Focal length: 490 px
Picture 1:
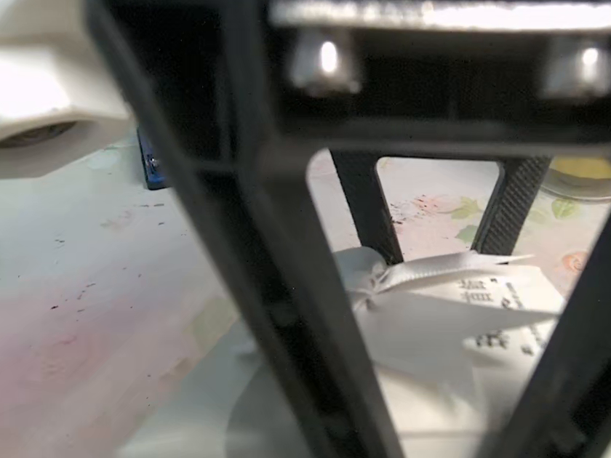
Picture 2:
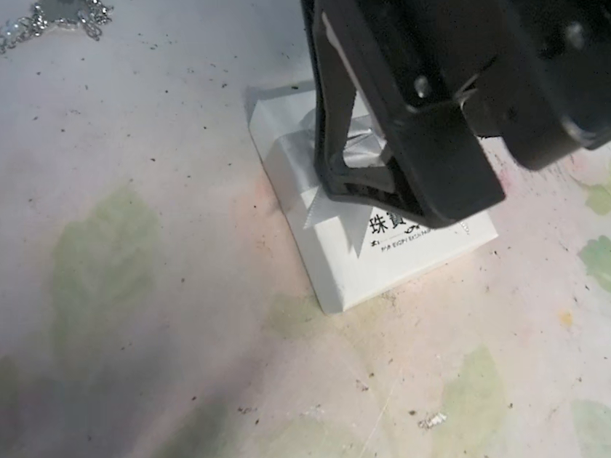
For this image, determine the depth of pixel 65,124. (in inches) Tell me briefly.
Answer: The camera is separated from pixel 65,124 by 6.7 in.
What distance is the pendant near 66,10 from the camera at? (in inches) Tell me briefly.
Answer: The pendant near 66,10 is at a depth of 7.2 in.
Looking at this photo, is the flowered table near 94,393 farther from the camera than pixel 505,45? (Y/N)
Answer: Y
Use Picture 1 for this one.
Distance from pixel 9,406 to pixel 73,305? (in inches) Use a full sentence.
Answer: The direct distance between pixel 73,305 and pixel 9,406 works out to 3.0 in.
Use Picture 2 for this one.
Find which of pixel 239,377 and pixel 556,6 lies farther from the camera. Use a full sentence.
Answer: Checking pixel 239,377 against pixel 556,6, the farther from the camera turns out to be pixel 239,377.
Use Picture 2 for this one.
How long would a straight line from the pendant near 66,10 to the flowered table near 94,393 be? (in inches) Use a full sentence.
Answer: The distance of the pendant near 66,10 from the flowered table near 94,393 is about 4.6 in.
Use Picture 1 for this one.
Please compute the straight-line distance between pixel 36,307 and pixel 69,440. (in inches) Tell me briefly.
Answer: The straight-line distance between pixel 36,307 and pixel 69,440 is 4.6 in.
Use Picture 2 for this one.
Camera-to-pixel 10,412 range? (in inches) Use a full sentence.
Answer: From the look of it, pixel 10,412 is 5.7 in from the camera.
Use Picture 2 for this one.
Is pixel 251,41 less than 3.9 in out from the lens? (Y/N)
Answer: N
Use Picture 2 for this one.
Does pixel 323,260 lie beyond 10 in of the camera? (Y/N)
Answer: N
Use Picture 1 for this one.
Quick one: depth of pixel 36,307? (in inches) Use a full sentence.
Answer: The distance from the camera to pixel 36,307 comes out to 14.7 in.
